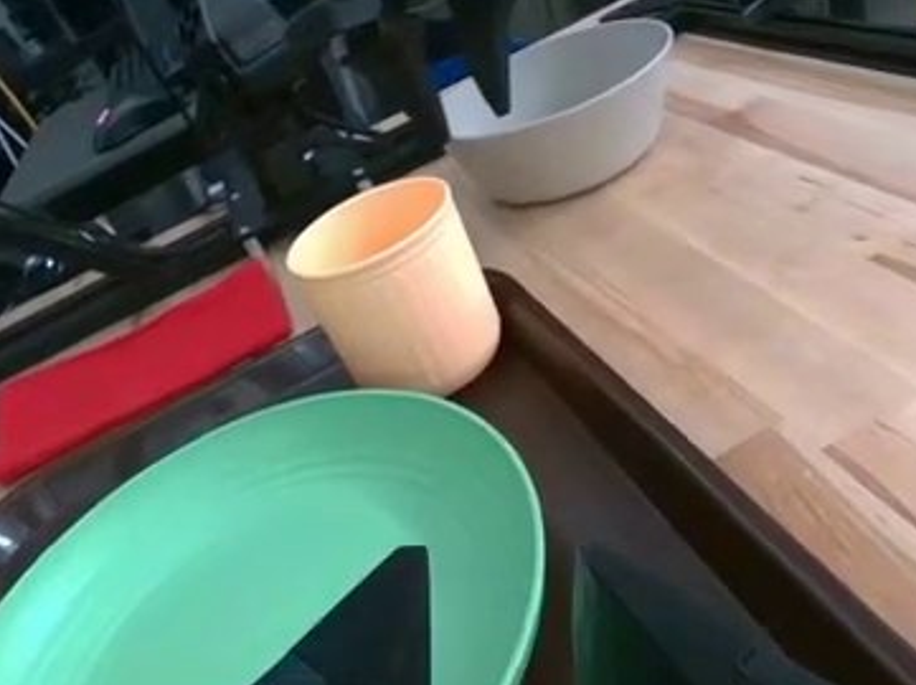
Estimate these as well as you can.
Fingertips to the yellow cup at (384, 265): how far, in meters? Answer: 0.272m
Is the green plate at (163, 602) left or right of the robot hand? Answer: Left
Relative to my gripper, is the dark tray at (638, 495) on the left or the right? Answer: Right
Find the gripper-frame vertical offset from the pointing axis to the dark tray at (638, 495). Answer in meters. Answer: 0.078m down
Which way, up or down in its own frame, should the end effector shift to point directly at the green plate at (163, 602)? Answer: Down
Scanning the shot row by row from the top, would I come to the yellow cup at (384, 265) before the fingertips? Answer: Yes
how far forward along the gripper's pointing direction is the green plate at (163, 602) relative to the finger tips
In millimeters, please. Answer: 230mm
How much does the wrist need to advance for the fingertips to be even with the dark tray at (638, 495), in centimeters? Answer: 19.3cm
